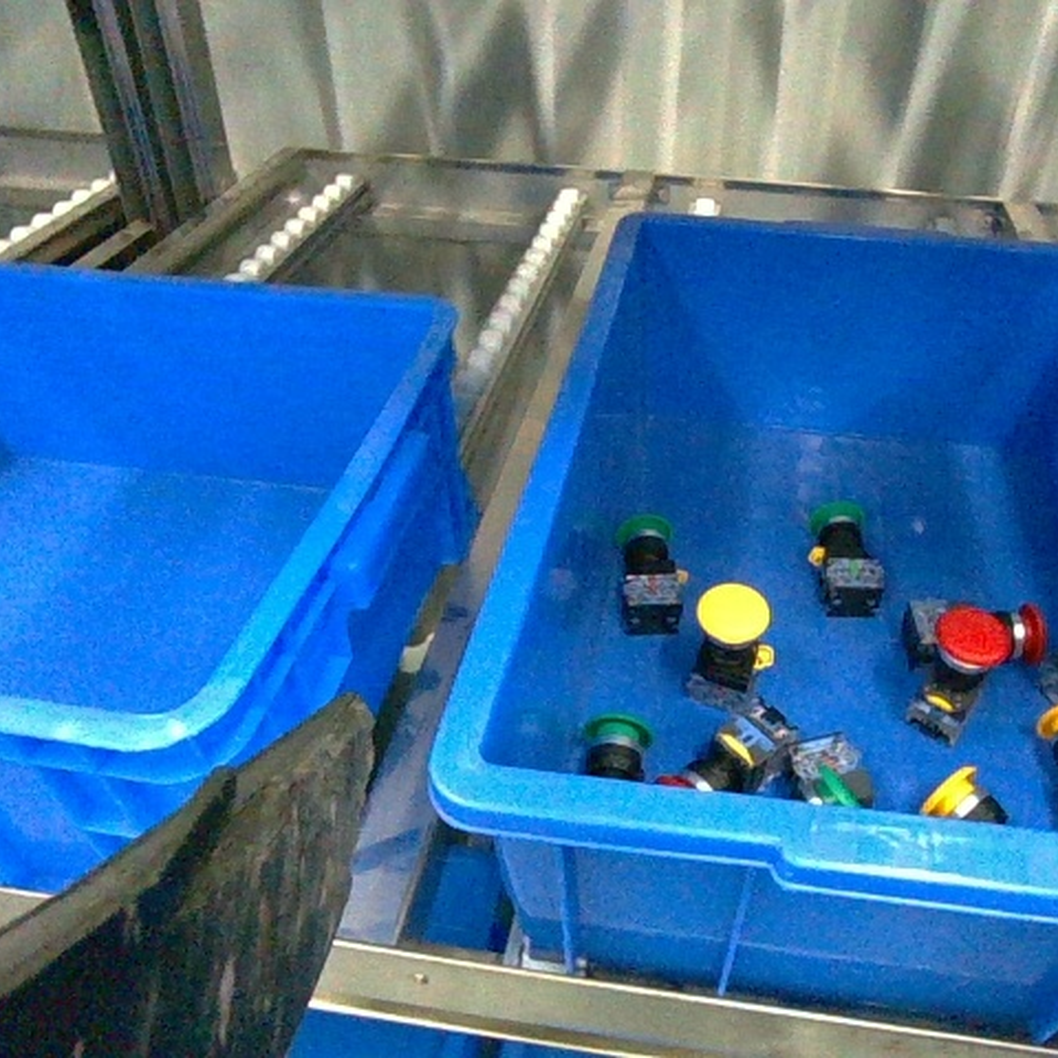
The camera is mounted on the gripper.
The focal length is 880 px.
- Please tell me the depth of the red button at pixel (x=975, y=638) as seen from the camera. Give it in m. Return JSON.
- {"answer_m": 0.493}
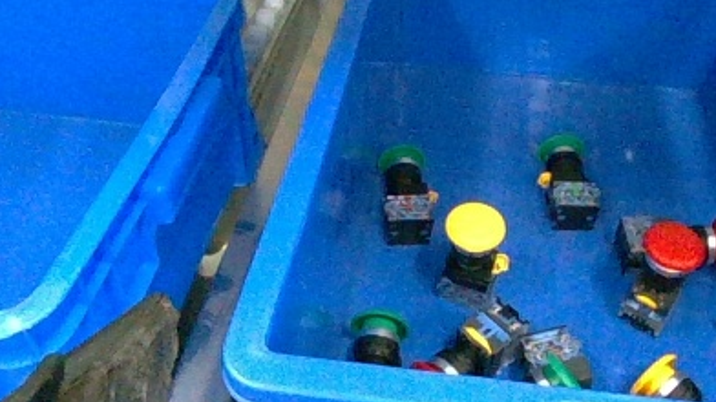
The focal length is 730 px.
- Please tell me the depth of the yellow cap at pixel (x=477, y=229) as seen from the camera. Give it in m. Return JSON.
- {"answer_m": 0.506}
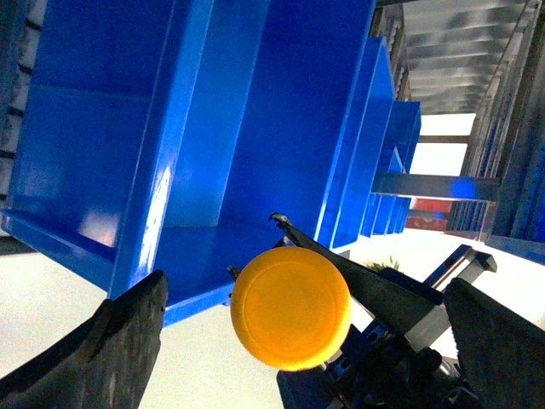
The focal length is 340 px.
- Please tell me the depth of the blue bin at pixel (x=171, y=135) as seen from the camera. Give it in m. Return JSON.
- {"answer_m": 0.193}
